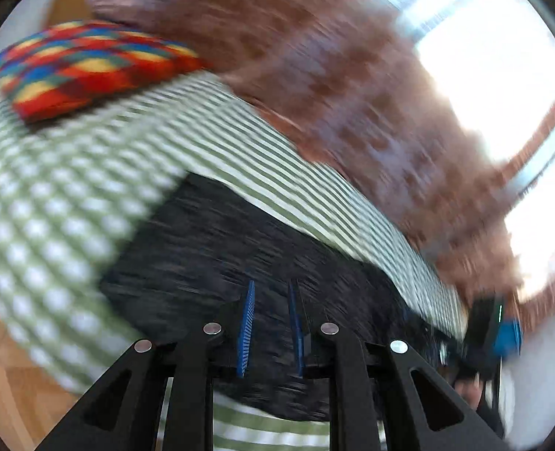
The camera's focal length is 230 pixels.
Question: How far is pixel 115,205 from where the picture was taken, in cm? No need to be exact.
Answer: 20

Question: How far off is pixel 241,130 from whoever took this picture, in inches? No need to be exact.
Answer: 18

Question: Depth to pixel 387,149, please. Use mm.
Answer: 495

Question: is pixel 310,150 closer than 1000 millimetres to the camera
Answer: yes

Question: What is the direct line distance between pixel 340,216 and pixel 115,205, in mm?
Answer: 433

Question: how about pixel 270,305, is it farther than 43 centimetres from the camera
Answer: no

